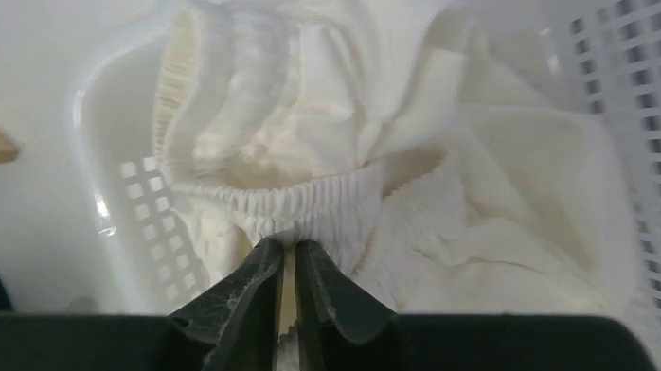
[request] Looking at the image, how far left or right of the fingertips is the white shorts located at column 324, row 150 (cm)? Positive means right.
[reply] 1.2
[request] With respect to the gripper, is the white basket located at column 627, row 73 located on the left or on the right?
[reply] right
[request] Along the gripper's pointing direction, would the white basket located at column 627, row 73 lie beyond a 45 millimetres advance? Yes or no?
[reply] yes
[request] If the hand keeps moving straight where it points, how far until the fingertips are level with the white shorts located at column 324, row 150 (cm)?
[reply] 2.0
